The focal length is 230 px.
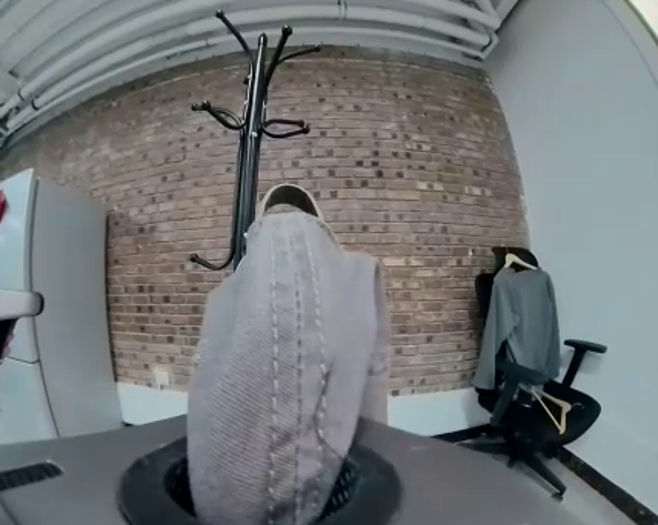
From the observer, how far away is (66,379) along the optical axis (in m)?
0.57

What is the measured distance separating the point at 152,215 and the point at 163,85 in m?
0.95

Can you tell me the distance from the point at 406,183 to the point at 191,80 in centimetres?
148.4

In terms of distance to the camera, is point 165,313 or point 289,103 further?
point 289,103

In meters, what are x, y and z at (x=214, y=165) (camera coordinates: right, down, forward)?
(-0.604, -0.552, 1.122)

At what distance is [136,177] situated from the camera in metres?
1.04

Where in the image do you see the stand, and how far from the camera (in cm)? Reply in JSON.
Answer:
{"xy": [252, 137], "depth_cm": 48.3}

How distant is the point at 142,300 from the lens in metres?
1.03

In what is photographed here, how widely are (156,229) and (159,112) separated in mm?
791

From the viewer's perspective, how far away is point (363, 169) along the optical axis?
124.3 centimetres

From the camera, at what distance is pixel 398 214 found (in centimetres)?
125.9

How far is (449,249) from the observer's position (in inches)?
50.93

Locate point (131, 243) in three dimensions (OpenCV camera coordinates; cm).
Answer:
(-111.8, -13.1, 102.7)

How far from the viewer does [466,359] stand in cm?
128.3

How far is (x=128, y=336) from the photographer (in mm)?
1001

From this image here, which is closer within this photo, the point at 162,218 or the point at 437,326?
the point at 162,218

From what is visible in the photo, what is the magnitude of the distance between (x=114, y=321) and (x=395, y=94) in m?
2.24
